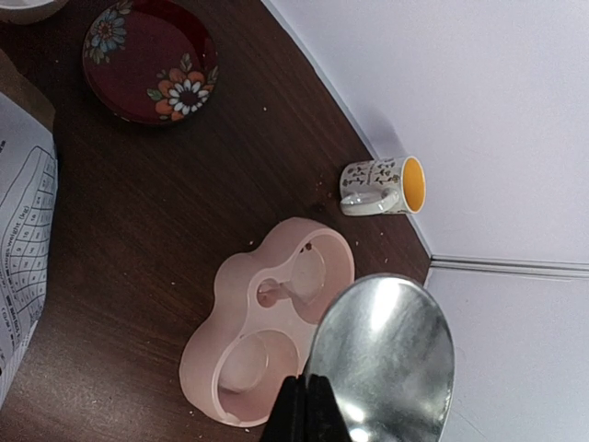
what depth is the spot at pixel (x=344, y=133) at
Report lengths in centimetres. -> The depth is 51.7 cm.
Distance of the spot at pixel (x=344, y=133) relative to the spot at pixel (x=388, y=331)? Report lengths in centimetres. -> Approximately 44.5 cm.
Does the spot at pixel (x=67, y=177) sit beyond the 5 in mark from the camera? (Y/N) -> Y
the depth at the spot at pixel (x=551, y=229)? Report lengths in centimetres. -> Somewhere near 52.9 cm.
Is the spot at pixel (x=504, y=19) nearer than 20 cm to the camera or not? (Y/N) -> N
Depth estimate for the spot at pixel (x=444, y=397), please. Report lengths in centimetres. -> I'd say 12.9 cm.
